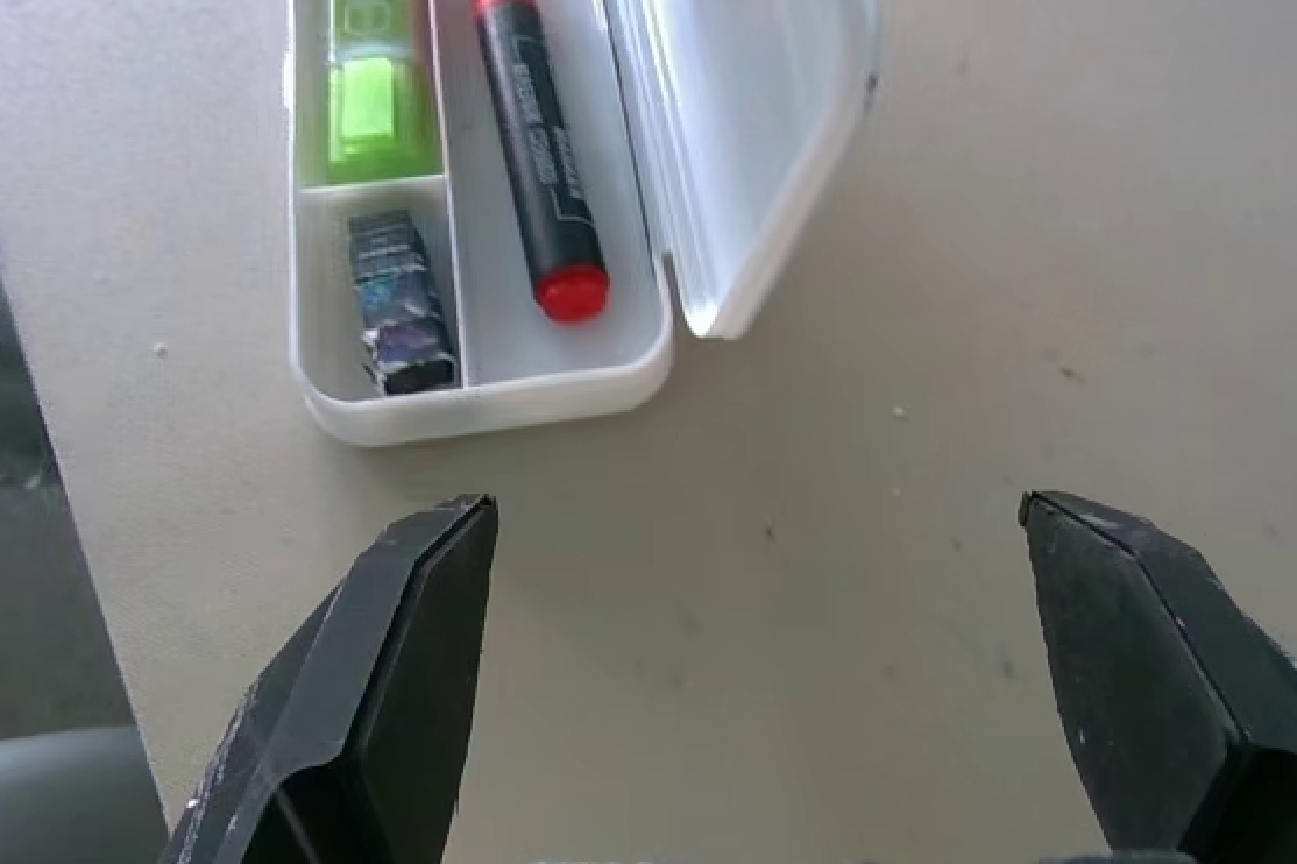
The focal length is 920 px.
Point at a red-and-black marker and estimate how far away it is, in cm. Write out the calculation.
Location: (571, 282)
Endpoints: (502, 135), (563, 119)
Size in the image = √((563 - 502)² + (135 - 119)²) = 63 px
Actual size ≈ 1.6 cm
Depth = focal length × actual size / size in the image = 920 × 1.6 / 63 = 23.4 cm
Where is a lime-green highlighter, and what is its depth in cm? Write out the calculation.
Location: (385, 138)
Endpoints: (329, 50), (427, 50)
Size in the image = 427 - 329 = 98 px
Actual size ≈ 2.6 cm
Depth = focal length × actual size / size in the image = 920 × 2.6 / 98 = 24.4 cm
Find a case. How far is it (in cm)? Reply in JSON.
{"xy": [711, 38], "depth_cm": 21.8}
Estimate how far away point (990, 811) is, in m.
0.186
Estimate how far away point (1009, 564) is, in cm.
20.8
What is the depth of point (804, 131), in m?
0.165
